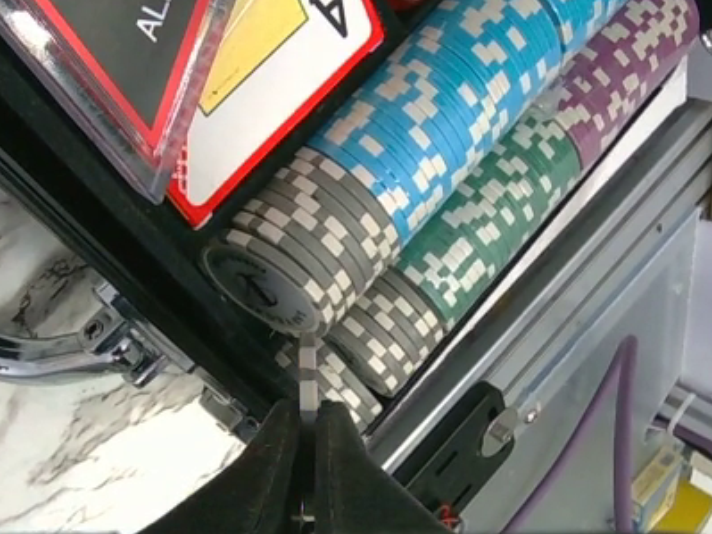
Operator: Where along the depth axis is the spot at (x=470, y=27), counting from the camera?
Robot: 7.0 in.
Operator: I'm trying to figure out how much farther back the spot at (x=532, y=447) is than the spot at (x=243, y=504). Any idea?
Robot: 13.2 in.
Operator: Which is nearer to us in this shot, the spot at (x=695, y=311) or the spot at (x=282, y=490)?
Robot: The spot at (x=282, y=490).
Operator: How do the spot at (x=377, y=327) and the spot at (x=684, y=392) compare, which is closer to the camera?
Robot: The spot at (x=377, y=327).
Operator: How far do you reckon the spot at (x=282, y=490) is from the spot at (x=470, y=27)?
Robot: 5.0 in.
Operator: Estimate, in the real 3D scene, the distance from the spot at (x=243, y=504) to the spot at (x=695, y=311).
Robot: 20.1 in.
